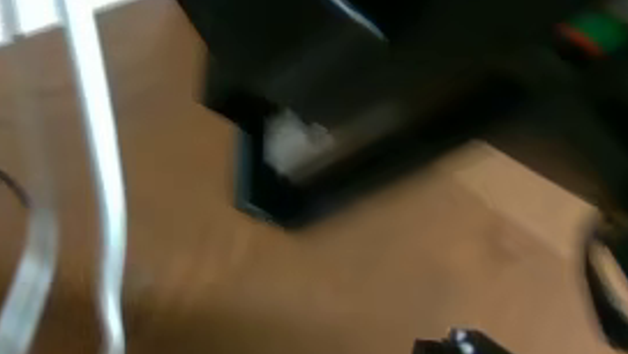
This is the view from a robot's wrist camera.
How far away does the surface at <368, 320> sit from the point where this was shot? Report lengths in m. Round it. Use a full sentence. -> The distance from the camera to the surface at <368, 320> is 0.74 meters.
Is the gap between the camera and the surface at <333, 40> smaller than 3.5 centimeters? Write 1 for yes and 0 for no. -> 0
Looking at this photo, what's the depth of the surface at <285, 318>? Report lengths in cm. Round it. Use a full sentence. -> The surface at <285, 318> appears at a camera distance of 69 centimeters.
